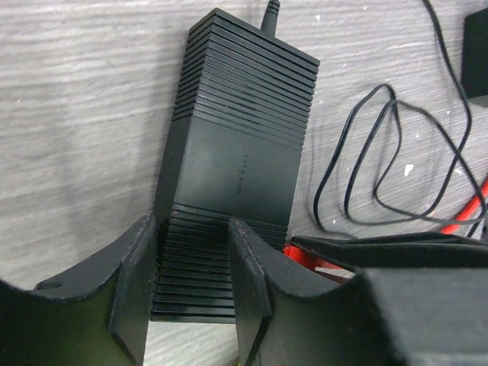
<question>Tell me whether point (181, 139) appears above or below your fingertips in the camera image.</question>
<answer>above</answer>
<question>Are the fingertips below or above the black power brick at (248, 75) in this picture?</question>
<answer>below</answer>
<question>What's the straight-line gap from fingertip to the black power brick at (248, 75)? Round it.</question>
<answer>7 cm</answer>
